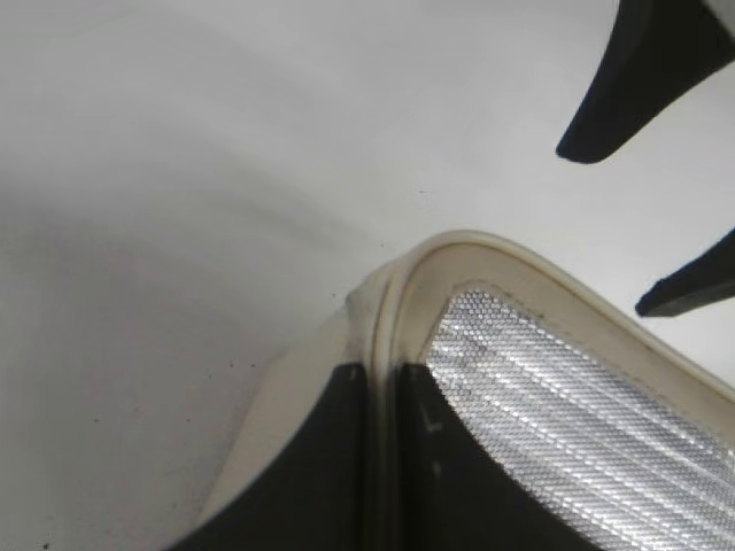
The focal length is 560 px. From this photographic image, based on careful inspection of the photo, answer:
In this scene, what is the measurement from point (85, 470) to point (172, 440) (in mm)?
34

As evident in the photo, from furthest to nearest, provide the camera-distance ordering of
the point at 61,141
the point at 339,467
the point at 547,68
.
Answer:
1. the point at 547,68
2. the point at 61,141
3. the point at 339,467

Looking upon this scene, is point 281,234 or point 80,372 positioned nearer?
point 80,372

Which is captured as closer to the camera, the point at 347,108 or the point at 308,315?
the point at 308,315

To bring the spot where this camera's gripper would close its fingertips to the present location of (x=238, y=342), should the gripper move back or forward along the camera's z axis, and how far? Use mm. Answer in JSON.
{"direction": "forward", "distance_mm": 138}

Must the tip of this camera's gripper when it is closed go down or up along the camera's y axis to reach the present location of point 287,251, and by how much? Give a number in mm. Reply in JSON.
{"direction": "up", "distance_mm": 34}

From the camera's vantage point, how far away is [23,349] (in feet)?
0.77

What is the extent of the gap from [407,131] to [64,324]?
19.6 centimetres

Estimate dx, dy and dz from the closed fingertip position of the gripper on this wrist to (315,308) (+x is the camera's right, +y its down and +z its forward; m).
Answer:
(-0.028, -0.007, 0.152)

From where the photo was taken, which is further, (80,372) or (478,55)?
(478,55)

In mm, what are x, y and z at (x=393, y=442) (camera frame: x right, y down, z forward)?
(5, 34, 103)

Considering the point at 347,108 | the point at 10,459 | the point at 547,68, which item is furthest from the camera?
the point at 547,68

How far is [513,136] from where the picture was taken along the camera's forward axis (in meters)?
0.34

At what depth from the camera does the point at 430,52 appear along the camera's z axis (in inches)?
13.38

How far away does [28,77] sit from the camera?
0.892 ft

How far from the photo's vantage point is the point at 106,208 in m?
0.26

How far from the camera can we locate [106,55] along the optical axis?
28.6cm

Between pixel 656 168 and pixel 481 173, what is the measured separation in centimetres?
12.3

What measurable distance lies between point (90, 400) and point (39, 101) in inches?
5.62

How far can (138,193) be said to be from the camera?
0.27m

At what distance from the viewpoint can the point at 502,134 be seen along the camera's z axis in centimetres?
33.5

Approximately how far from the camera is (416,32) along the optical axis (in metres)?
0.34

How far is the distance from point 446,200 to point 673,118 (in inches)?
7.18

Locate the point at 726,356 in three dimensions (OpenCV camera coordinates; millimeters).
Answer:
(206, 57, 328)

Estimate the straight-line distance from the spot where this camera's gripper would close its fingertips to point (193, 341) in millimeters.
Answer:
155

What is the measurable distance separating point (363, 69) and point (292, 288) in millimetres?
137

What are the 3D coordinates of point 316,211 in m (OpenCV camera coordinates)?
(-0.026, -0.023, 0.288)
